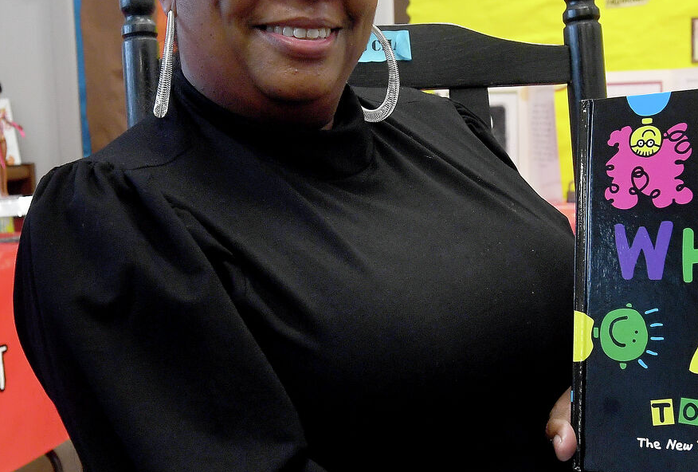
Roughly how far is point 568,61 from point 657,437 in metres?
0.64

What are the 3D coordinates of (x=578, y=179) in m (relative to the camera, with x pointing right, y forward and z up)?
(0.18, 0.75, 0.04)

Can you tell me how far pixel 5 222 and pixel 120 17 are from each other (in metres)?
0.91

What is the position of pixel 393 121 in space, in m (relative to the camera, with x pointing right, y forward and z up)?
(0.05, 0.99, 0.12)

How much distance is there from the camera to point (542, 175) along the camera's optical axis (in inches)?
109

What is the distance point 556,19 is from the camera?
9.03 ft

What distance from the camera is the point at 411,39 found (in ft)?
3.99

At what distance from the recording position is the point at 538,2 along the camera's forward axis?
9.09 ft

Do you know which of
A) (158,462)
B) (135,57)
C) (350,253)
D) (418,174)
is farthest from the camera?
(135,57)

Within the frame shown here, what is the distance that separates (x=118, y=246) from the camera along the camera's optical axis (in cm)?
67

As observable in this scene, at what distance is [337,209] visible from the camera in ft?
2.68

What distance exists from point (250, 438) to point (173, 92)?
357 millimetres

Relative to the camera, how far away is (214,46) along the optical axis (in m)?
0.79

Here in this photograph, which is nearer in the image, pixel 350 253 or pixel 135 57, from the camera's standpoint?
pixel 350 253

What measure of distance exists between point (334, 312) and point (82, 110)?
106 inches

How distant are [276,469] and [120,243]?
19 centimetres

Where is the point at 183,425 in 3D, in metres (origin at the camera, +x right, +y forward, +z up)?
(-0.11, 0.64, -0.13)

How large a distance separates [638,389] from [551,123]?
2.14 metres

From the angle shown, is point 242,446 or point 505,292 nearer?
point 242,446

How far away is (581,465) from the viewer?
685 millimetres

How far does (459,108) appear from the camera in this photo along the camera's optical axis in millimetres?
1146

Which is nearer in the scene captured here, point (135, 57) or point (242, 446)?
point (242, 446)

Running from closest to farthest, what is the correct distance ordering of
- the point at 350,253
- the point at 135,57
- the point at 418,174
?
the point at 350,253
the point at 418,174
the point at 135,57
